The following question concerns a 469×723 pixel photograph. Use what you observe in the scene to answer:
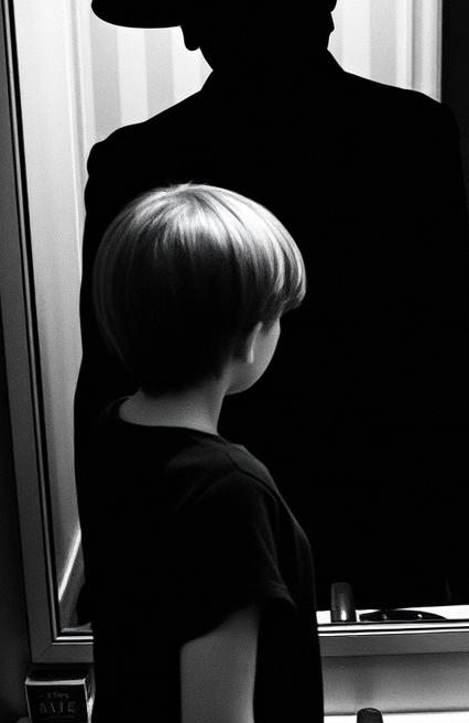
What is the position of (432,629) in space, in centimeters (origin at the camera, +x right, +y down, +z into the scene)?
(24, 32, 147)

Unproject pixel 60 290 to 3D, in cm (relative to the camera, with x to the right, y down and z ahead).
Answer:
(-20, -8, 134)

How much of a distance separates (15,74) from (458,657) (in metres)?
0.88

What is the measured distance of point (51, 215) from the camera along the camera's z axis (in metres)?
1.32

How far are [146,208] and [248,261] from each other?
0.10 meters

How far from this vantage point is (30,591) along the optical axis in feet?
4.80

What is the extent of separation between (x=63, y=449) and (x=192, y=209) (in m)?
0.50

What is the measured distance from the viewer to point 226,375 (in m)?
1.03

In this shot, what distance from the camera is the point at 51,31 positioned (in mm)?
1252

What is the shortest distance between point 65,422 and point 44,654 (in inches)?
11.9

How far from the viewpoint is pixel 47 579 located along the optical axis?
146cm

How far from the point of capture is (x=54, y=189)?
131 centimetres

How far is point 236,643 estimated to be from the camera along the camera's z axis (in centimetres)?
94

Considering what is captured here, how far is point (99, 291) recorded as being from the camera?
1026 millimetres

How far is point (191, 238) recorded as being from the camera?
98cm

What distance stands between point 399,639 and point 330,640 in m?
0.08

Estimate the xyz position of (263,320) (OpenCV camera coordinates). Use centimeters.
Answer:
(3, -4, 102)

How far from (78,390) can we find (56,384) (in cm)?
3
